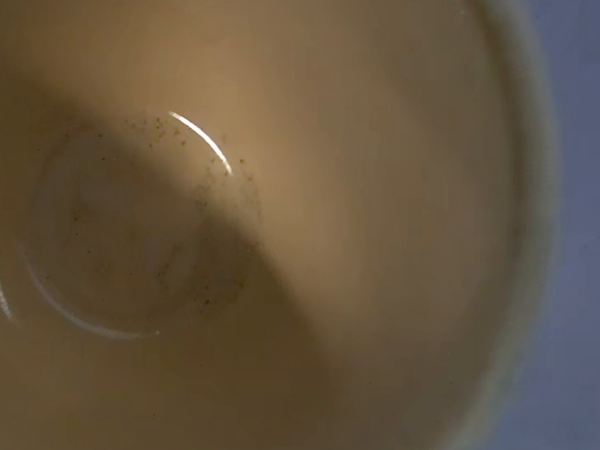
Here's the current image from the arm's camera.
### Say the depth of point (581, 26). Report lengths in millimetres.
Approx. 168 millimetres

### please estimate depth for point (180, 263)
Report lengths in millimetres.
Approx. 123 millimetres

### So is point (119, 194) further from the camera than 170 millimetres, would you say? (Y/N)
N

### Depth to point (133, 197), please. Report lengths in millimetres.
Approx. 119 millimetres

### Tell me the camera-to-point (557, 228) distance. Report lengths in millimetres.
Approx. 171 millimetres

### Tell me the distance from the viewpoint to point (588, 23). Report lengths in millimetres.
Approx. 169 millimetres

